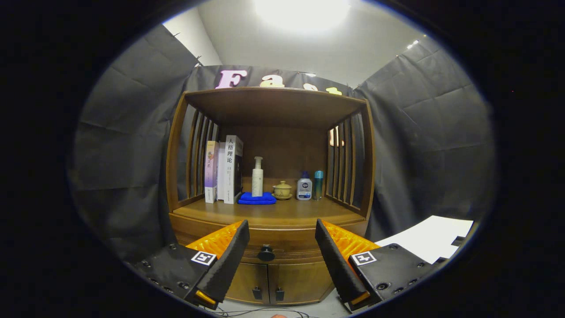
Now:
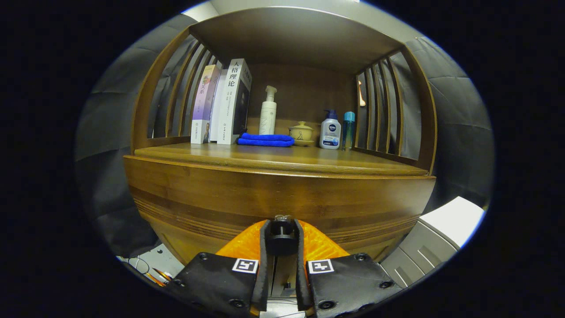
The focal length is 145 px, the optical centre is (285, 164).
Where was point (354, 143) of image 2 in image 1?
[325, 192]
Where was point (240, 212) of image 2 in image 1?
[248, 248]
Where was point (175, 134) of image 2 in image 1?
[193, 194]
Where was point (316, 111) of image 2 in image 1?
[295, 166]
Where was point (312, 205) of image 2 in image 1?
[283, 244]
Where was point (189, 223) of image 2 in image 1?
hidden
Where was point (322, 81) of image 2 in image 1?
[298, 141]
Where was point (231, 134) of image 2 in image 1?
[233, 197]
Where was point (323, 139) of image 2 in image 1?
[298, 194]
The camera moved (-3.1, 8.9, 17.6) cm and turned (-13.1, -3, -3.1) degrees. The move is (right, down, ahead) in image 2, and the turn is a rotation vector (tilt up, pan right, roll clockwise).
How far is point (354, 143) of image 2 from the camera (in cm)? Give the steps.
In image 1: (325, 192)
Lens distortion: too large to triangulate
Depth ≈ 47.6 cm
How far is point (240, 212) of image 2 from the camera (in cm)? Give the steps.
In image 1: (248, 248)
Lens distortion: too large to triangulate
Depth ≈ 15.5 cm
